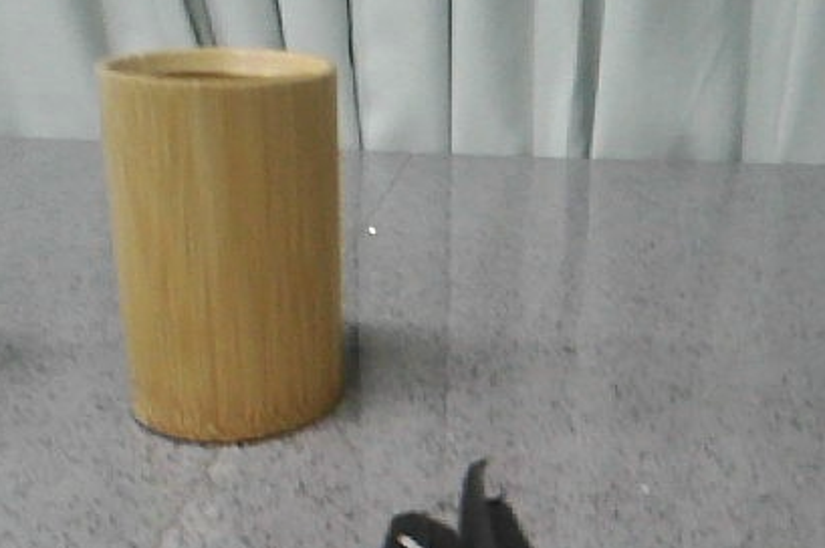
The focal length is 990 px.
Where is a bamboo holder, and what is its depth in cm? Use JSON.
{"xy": [220, 133], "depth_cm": 31.5}
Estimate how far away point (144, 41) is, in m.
0.765
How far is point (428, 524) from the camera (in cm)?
10.9
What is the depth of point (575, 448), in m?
0.357
